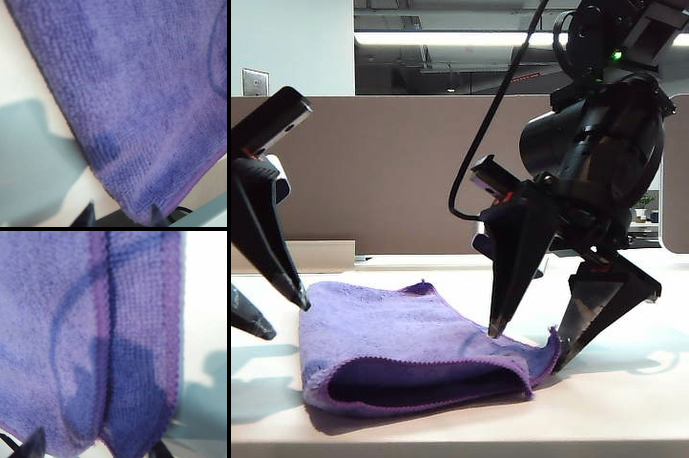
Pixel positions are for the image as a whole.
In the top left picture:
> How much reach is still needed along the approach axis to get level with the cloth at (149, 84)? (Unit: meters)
Around 0.067 m forward.
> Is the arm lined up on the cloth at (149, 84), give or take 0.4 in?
No
